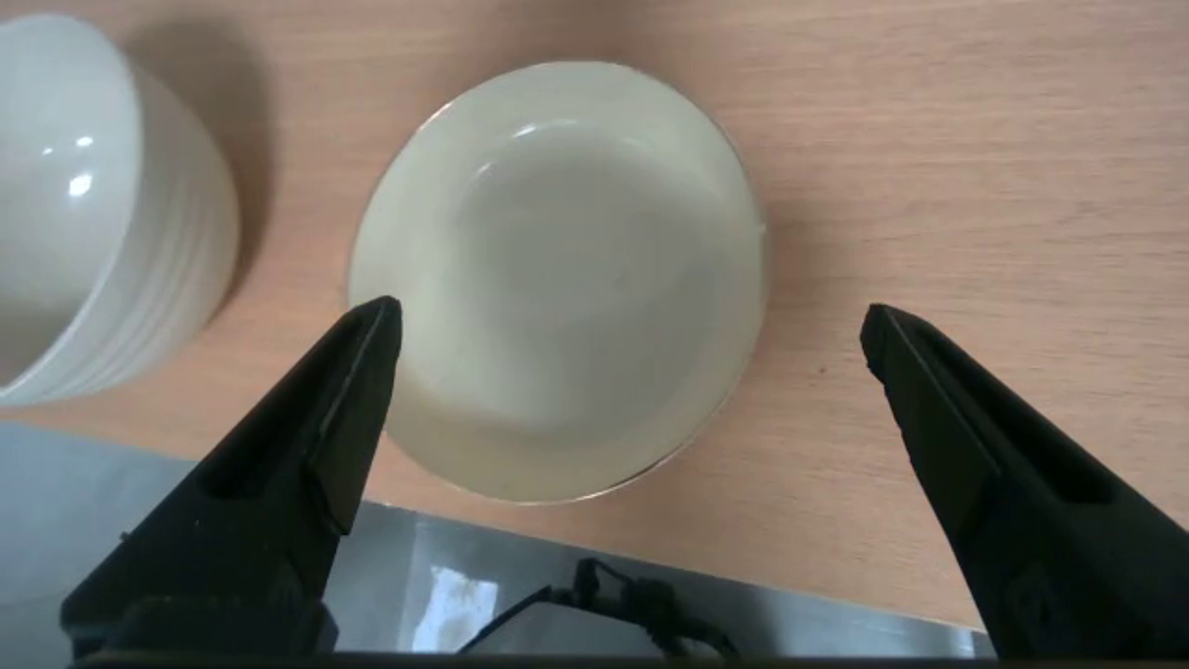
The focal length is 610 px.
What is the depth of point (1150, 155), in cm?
18.0
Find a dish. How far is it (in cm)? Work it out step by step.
Location: (556, 279)
Opposite edges: (501, 76), (622, 484)
Apparent span = √((622 - 501)² + (484 - 76)²) = 426 px
True span ≈ 15.2 cm
Depth = focal length × true span / apparent span = 610 × 15.2 / 426 = 21.8 cm
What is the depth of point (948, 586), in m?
0.185
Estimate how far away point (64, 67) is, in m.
0.255
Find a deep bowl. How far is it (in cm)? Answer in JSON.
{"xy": [93, 205], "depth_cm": 29.3}
